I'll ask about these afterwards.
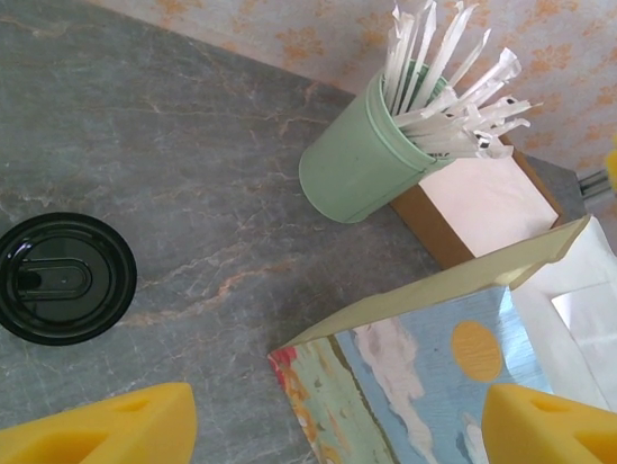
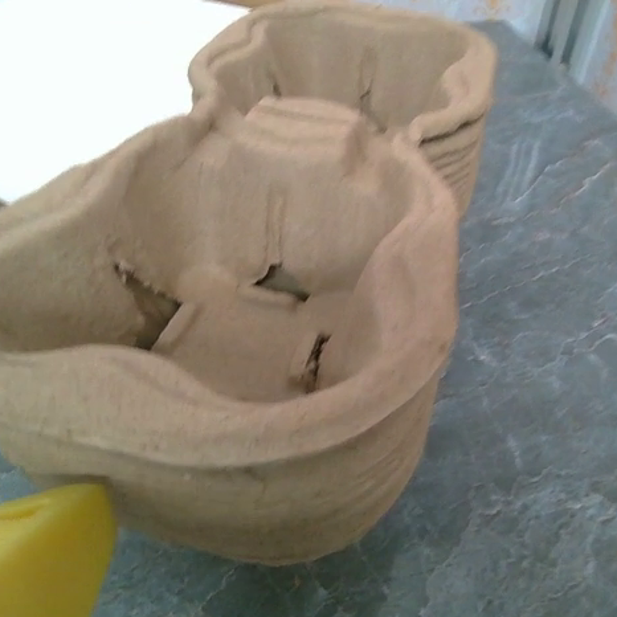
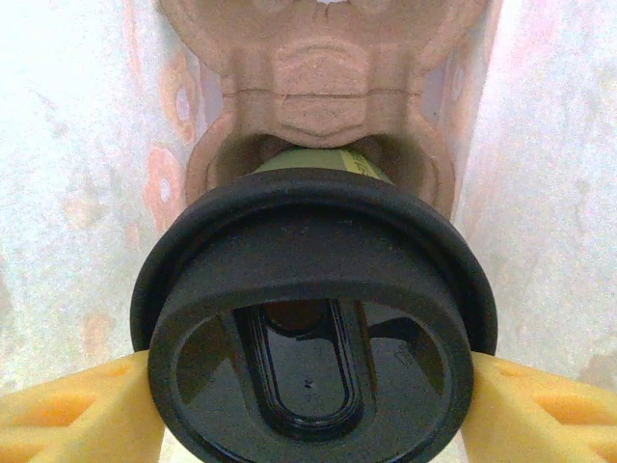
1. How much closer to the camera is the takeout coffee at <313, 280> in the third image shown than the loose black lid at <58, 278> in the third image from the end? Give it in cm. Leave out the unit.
23.9
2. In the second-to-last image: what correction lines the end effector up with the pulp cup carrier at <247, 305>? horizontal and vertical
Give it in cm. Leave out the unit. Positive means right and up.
[-3.5, 1.0]
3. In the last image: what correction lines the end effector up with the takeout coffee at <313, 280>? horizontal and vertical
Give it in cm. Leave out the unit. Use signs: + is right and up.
[0.0, 3.4]
